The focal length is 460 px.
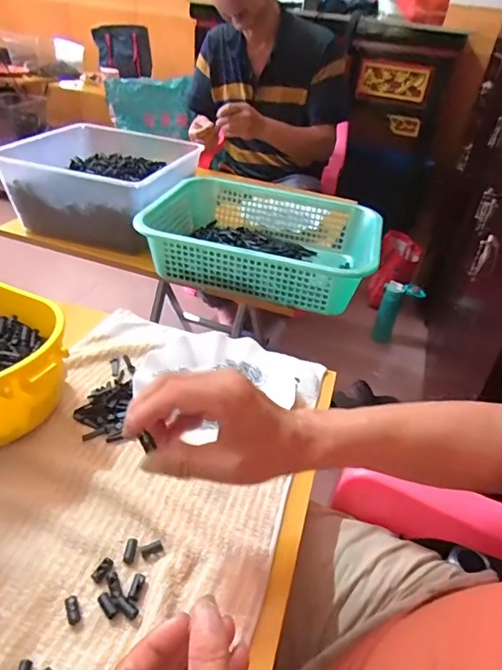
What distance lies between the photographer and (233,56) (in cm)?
131.8

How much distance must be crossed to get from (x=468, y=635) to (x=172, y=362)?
40.5 centimetres

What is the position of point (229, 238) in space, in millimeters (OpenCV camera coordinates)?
(-39, -176, 836)

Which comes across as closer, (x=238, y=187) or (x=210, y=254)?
(x=210, y=254)

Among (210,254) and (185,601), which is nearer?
(185,601)

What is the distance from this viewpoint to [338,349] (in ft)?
5.456

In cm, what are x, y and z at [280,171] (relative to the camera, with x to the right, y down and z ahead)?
(9.6, -52.4, 146.4)

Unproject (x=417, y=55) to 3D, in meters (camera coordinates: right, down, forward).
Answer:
(0.563, -0.944, 1.535)

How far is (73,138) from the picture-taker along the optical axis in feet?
3.213

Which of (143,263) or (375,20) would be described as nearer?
(143,263)

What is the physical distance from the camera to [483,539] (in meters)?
0.461

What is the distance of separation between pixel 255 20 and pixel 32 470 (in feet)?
4.146

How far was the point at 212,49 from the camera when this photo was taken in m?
1.331

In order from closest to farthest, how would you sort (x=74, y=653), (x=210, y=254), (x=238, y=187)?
(x=74, y=653), (x=210, y=254), (x=238, y=187)

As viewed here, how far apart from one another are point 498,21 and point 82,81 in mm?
1993

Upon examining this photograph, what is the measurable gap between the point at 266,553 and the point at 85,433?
8.81 inches

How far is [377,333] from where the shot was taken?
1.570m

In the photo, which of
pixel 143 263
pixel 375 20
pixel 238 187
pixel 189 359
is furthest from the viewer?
pixel 375 20

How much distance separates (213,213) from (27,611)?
2.463 feet

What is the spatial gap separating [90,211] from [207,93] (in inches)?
32.67

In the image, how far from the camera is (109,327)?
647 millimetres

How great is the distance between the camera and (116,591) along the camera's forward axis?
1.188 feet

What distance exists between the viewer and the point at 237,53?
1313mm
